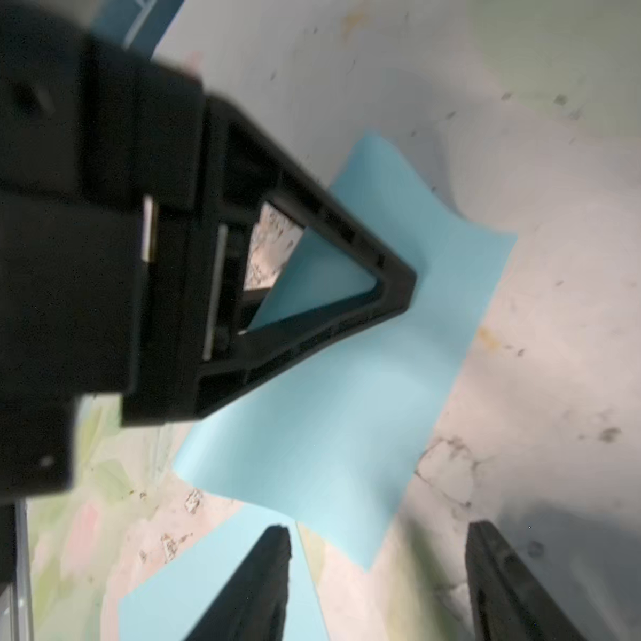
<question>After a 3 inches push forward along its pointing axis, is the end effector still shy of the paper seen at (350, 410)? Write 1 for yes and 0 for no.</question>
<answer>0</answer>
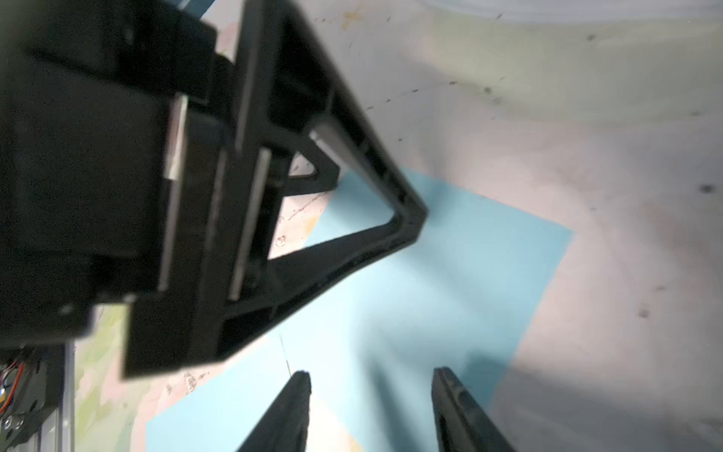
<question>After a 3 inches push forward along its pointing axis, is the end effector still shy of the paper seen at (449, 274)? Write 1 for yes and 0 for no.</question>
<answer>0</answer>
